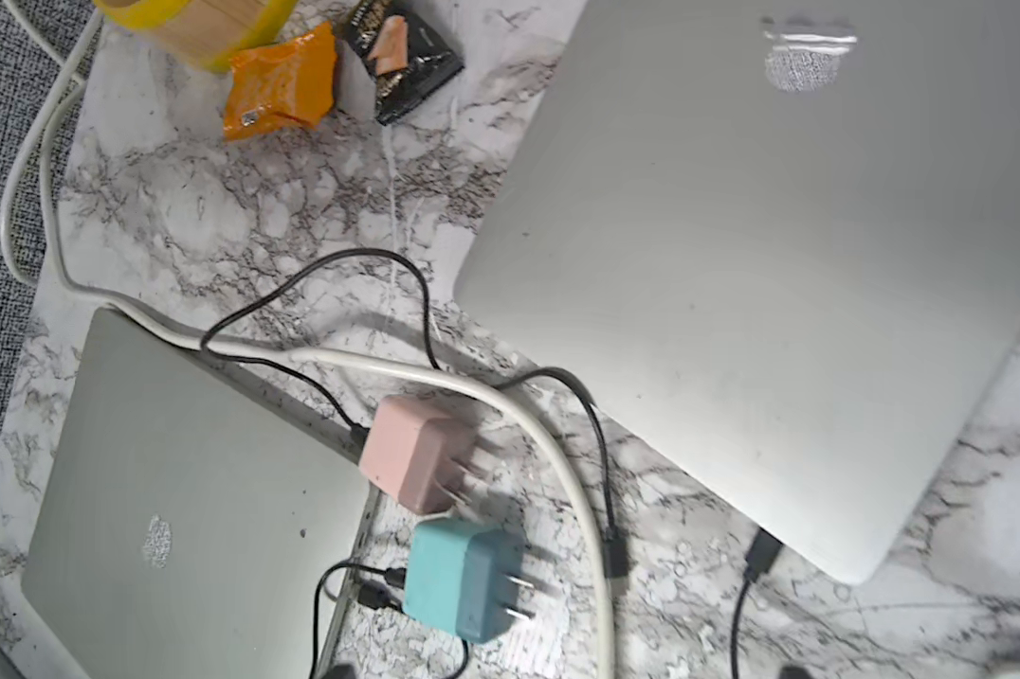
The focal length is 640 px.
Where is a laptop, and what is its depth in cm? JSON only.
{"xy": [783, 262], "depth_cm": 24.3}
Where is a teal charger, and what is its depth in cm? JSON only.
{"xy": [461, 559], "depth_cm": 27.7}
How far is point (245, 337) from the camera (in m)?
0.40
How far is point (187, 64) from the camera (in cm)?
43.8
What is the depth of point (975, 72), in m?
0.22
